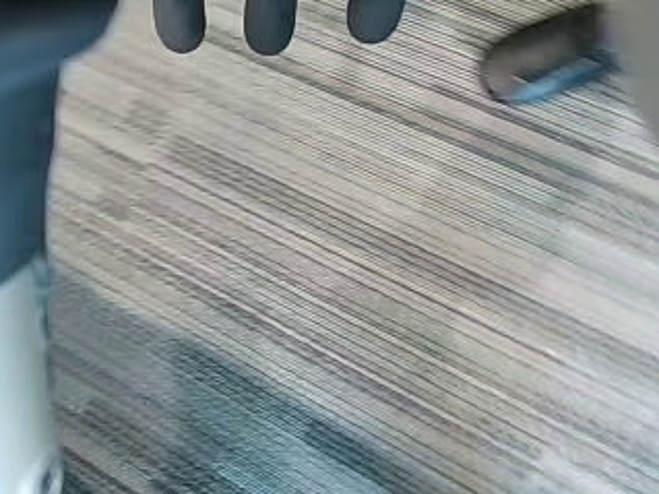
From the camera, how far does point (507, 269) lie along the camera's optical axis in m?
0.60

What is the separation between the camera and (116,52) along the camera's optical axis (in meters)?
0.62

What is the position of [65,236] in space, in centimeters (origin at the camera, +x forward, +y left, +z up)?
(62.9, 28.0, 1.0)

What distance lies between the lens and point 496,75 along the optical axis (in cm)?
57.8

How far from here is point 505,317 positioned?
1.961ft

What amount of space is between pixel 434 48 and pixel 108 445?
50.5 centimetres

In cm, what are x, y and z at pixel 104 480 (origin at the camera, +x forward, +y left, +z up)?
(62.7, 22.8, -23.6)

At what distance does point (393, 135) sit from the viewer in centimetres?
59.9

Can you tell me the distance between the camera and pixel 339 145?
60.2 cm

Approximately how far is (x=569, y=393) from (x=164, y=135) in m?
0.44

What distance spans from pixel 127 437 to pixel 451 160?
41.8 centimetres

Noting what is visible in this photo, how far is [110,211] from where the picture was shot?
24.55 inches

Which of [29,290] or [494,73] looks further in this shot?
[494,73]

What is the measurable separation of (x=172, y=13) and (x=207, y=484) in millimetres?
549

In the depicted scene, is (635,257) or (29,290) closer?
(29,290)

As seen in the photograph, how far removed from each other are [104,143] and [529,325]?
17.56 inches

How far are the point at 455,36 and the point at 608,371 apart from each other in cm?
32.4

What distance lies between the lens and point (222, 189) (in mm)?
612

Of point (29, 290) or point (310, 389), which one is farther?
point (310, 389)

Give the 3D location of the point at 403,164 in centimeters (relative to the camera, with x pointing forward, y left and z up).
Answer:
(59.8, -6.8, 7.9)

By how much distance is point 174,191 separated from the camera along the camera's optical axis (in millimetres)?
616
